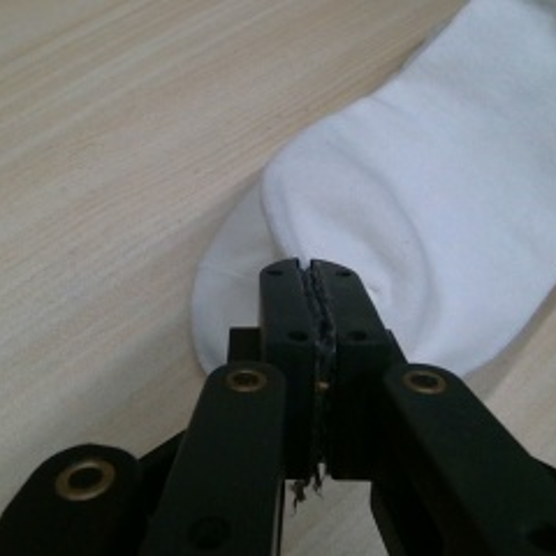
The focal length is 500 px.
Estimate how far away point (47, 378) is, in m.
0.13
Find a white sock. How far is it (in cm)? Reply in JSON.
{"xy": [441, 191], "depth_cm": 14.3}
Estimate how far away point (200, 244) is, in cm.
15.4
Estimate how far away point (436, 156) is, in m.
0.15
